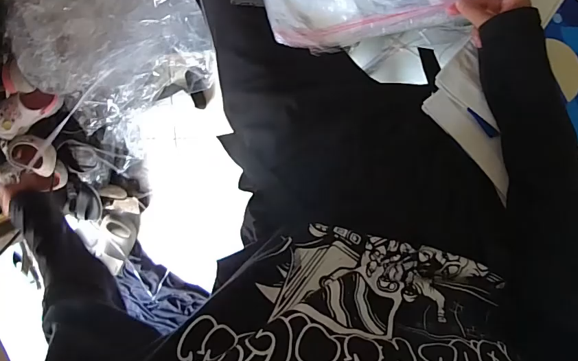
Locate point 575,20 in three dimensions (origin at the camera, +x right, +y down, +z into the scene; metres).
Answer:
(0.341, -0.175, 0.389)

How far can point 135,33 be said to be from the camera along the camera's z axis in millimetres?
655

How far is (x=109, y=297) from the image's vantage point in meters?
0.456

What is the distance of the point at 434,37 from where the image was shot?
903 millimetres

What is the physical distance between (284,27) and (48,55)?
0.610 meters

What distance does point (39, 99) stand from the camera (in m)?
0.923

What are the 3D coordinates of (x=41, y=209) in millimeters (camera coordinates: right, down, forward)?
(-339, 55, 510)

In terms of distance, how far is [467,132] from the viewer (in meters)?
0.420

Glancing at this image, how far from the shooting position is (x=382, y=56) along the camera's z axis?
36.86 inches

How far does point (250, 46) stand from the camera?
1.553 feet

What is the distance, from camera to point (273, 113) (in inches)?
18.26

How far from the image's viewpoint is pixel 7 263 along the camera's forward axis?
5.070ft

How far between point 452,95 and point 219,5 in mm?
298

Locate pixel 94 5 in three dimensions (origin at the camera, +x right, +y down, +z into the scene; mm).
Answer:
(-390, -325, 712)

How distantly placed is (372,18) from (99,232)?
1.183 m
